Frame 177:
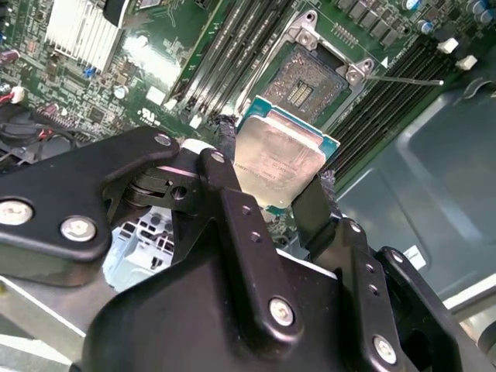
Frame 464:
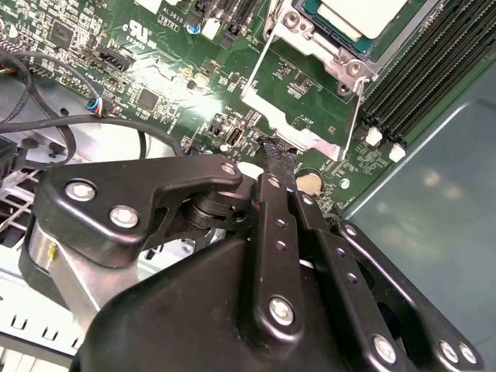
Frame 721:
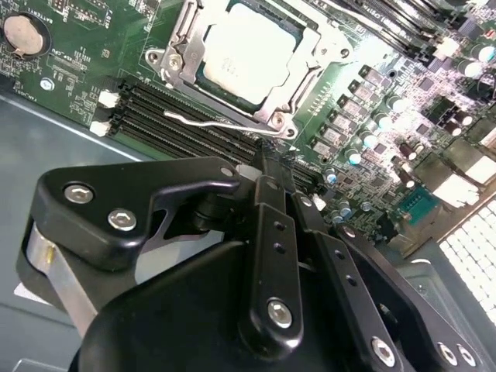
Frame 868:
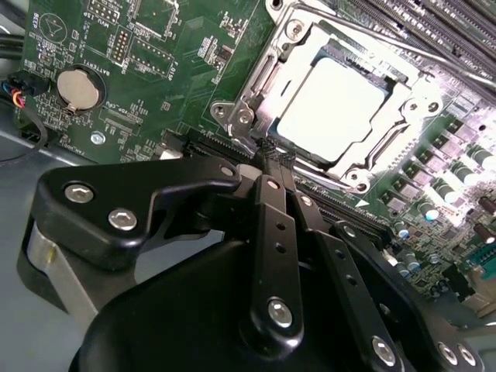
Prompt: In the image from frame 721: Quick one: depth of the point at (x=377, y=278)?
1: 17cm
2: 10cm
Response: 2

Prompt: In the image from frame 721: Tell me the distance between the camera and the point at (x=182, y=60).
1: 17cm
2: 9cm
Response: 1

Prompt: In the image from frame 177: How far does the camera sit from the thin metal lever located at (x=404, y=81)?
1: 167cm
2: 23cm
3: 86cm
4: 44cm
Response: 2

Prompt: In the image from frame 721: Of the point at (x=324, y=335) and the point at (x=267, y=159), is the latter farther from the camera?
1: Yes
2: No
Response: 1

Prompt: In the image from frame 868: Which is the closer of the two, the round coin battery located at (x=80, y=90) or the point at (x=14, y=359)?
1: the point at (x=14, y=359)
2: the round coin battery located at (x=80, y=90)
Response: 2

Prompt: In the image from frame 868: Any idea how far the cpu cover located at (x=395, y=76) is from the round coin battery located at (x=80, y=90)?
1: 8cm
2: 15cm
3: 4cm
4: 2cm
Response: 2

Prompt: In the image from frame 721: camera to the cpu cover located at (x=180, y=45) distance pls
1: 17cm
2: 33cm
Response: 1

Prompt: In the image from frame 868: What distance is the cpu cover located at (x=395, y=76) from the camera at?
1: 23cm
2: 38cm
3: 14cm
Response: 3

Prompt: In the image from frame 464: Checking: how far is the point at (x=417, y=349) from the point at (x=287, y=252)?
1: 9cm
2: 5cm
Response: 2

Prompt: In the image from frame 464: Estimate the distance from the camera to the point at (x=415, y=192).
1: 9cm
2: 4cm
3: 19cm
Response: 3

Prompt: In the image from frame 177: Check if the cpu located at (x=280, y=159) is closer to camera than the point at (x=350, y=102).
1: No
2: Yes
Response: 2

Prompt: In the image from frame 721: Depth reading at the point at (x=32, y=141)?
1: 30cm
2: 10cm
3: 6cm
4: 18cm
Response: 4

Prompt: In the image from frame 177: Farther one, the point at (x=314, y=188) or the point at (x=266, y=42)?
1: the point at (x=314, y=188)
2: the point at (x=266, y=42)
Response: 2

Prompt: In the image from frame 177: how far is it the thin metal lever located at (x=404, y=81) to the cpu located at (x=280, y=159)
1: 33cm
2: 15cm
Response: 2

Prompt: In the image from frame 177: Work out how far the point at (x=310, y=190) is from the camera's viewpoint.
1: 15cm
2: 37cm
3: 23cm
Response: 1

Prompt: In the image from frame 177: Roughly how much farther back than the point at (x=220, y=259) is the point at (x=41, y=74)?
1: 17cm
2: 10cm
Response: 1

